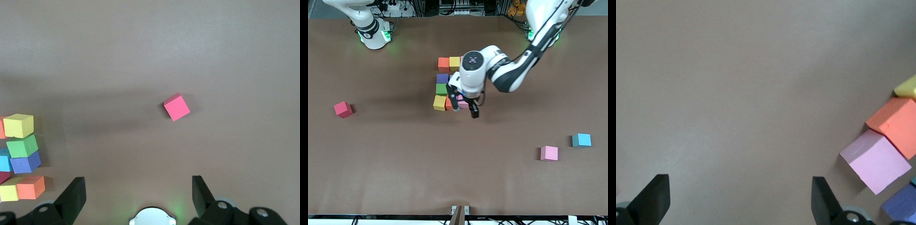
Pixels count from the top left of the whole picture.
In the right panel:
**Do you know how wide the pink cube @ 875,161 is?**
around 65 millimetres

